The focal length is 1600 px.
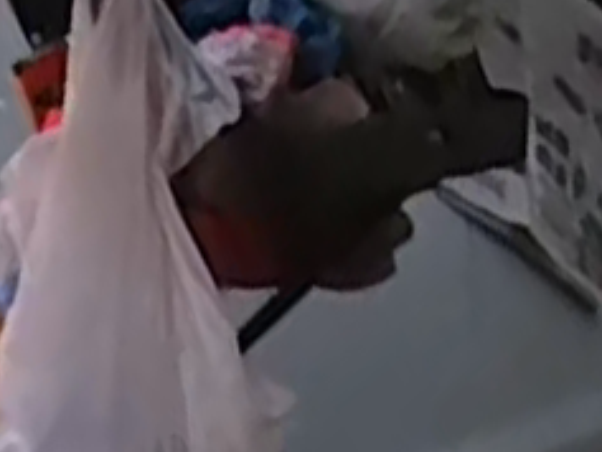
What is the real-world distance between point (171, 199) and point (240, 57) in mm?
109

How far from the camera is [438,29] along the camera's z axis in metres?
1.067

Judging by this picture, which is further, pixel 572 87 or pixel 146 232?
pixel 572 87

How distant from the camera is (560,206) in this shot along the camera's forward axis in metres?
2.627

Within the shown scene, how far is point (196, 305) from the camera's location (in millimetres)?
924

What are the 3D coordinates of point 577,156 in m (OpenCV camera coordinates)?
(0.474, -0.120, 2.719)

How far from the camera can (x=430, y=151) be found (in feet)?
3.409

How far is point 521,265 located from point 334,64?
59.90 inches

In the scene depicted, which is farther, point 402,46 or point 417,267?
point 417,267

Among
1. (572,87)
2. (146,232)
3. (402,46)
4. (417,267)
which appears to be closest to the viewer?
(146,232)

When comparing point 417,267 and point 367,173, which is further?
point 417,267

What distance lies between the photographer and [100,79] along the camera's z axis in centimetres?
94.6

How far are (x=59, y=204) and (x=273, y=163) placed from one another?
13.3 cm

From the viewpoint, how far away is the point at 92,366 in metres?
0.959

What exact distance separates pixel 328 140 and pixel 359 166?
0.122 feet

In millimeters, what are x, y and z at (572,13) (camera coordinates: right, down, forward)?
(471, -370, 2757)

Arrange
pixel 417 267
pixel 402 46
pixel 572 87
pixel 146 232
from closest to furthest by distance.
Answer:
pixel 146 232, pixel 402 46, pixel 417 267, pixel 572 87

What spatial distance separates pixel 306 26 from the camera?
3.343 ft

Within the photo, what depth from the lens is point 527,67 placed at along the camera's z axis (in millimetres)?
2614

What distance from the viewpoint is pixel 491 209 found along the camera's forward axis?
2451mm

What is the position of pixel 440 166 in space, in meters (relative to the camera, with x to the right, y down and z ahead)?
(0.092, -0.039, 1.050)

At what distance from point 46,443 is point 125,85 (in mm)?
212

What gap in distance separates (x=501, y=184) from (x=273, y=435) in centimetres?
158.6
